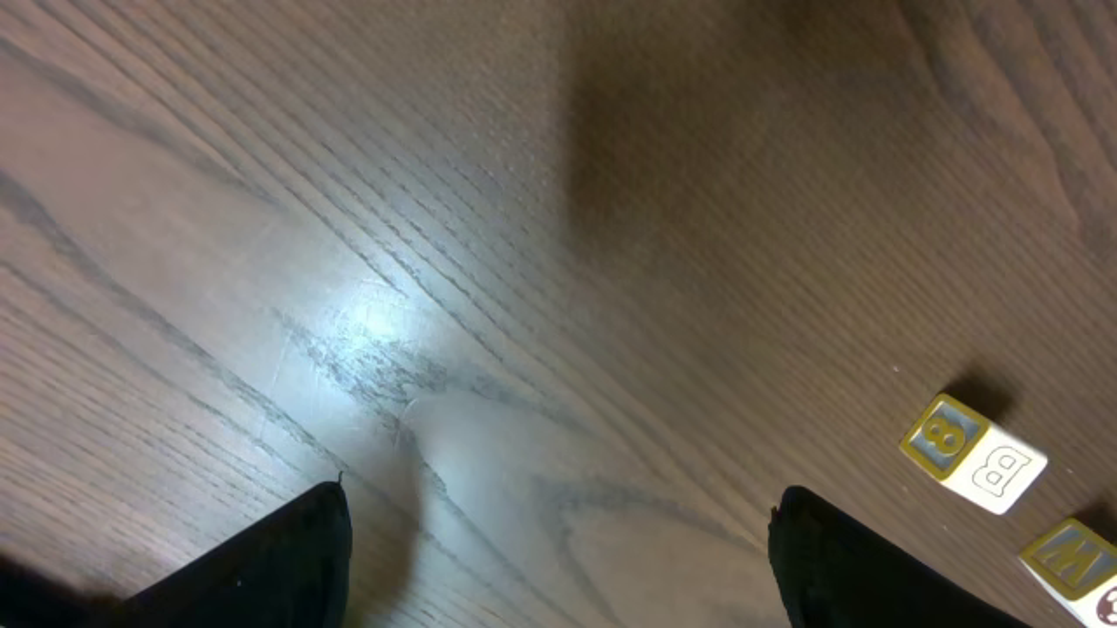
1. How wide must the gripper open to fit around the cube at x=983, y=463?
1.1 inches.
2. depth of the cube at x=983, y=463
8.2 inches.
